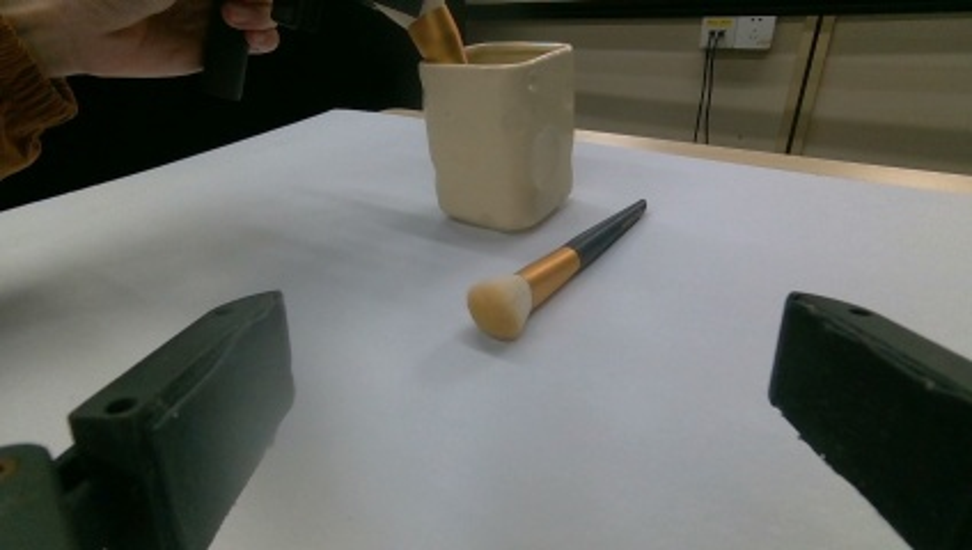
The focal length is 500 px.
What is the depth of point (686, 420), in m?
0.19
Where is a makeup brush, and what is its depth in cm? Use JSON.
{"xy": [505, 296], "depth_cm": 23.2}
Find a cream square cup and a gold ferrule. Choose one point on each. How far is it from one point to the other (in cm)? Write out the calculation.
Cream square cup: at (498, 104), depth ≈ 28.6 cm
Gold ferrule: at (434, 30), depth ≈ 29.6 cm
Offset across the image ≈ 6.1 cm
Depth offset = 29.6 − 28.6 = 1.0 cm
Total distance = √(offset across the image² + depth offset²) = √(6.1² + 1.0²) = 6.2 cm
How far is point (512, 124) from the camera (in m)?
0.29
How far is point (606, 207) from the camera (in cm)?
36.2
